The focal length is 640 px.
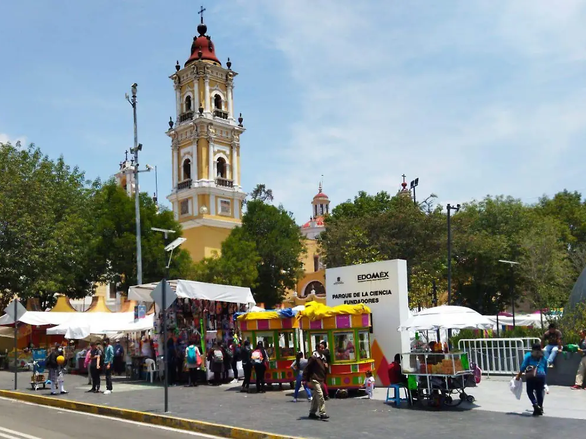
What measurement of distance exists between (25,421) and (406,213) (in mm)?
34812

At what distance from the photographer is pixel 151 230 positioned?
43.4 metres

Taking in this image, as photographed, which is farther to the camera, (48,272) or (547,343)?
(48,272)

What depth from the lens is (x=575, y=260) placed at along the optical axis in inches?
1843

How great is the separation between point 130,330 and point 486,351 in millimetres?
14015

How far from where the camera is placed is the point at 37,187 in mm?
34164

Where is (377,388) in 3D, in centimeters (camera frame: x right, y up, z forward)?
(239, -479, 1797)

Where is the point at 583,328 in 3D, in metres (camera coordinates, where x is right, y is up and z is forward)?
(8.39, -3.15, 18.12)

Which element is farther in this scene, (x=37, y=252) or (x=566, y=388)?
(x=37, y=252)

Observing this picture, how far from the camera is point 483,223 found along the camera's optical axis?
53.5 m

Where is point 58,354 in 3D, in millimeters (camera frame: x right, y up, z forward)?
(-7141, -4126, 19577)

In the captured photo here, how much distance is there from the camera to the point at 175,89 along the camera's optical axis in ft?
208

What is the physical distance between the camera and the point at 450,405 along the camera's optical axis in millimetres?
13802

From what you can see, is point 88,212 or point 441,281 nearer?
point 88,212

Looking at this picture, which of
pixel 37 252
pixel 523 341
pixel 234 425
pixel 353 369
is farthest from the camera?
pixel 37 252

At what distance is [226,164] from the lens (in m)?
61.3

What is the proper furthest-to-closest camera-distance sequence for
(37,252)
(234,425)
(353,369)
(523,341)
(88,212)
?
(88,212), (37,252), (523,341), (353,369), (234,425)

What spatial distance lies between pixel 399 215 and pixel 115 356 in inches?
959

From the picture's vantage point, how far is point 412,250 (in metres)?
44.8

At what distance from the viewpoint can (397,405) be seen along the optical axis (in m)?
14.2

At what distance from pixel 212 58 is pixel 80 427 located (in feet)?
176

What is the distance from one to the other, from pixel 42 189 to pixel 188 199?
25859 mm

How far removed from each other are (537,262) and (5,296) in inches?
1349
